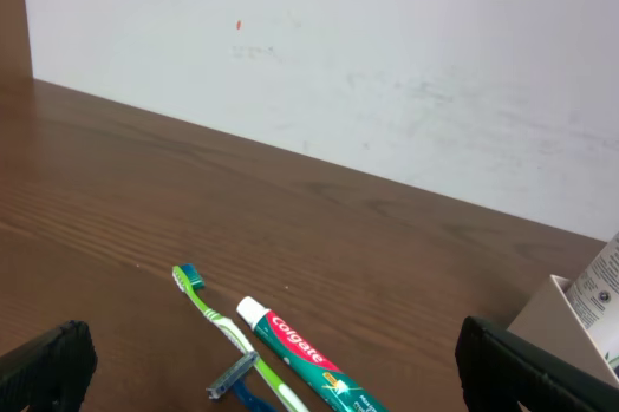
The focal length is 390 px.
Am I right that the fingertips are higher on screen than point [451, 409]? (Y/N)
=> Y
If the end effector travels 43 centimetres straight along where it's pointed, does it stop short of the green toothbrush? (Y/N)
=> N
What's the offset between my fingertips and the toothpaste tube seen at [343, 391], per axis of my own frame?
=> 5.3 centimetres to the right, 15.7 centimetres down and 10.6 centimetres forward
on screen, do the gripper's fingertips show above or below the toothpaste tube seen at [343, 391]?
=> Above
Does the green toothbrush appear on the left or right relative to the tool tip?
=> Left
